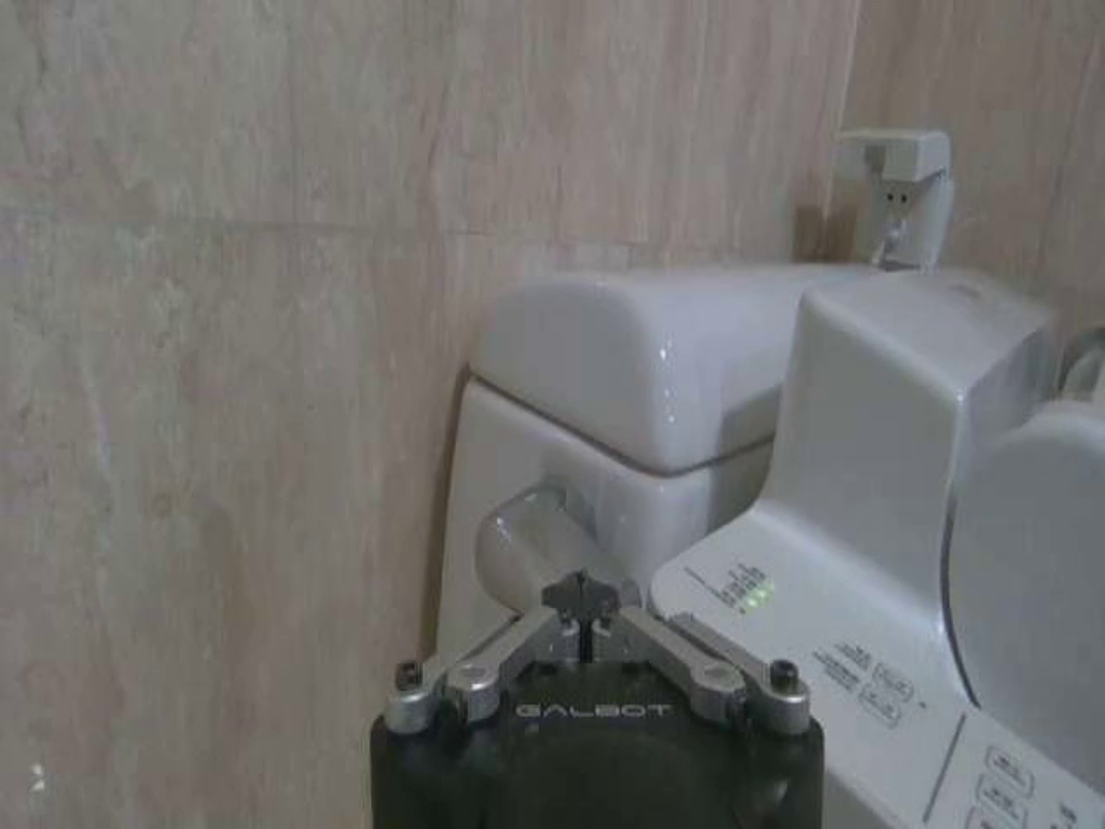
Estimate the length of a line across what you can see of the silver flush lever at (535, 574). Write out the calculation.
Physical size ≈ 5.1 cm
Opposite edges: (496, 598), (594, 539)
Size in pixels = sqrt((594 - 496)^2 + (598 - 539)^2) = 114 px
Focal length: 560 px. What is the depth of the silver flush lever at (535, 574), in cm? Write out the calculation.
Depth = focal length * physical size / size in pixels = 560 * 5.1 / 114 = 25.1 cm
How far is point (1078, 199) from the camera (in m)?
0.654
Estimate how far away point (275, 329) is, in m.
0.292
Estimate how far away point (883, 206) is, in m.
0.743
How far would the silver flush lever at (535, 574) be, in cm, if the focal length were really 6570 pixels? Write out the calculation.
Depth = focal length * physical size / size in pixels = 6570 * 5.1 / 114 = 293.9 cm
